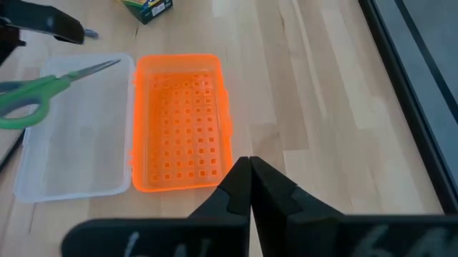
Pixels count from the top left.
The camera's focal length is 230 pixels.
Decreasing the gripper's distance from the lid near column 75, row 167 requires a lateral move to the left.
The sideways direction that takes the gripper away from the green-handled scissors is right.
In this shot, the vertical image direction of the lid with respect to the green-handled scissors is down.
